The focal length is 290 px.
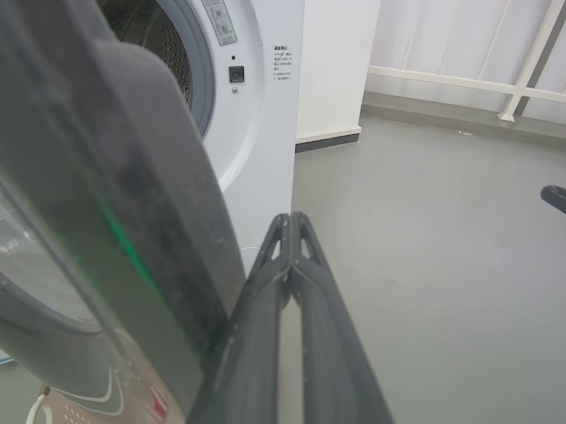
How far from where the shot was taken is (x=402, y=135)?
1458 mm

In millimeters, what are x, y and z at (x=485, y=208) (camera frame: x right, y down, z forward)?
(720, -11, 984)

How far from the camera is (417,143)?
1.383 meters

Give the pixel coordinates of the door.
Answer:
[68, 206]

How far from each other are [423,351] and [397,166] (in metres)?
0.808

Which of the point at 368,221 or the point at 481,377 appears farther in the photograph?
the point at 368,221

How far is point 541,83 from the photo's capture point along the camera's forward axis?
5.003ft

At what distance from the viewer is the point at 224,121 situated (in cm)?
45.3

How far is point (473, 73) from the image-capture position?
5.296 ft

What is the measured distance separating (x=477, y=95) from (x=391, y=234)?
4.679ft

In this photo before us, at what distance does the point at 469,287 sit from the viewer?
0.726m

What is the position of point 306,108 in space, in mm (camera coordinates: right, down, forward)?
(93, -421, 1153)

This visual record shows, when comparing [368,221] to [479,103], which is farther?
[479,103]

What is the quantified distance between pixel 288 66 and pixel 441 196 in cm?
85.9

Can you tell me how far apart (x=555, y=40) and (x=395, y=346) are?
190.2 centimetres

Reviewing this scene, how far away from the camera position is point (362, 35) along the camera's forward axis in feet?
3.525

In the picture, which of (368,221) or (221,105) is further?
(368,221)

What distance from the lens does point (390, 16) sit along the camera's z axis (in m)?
1.583
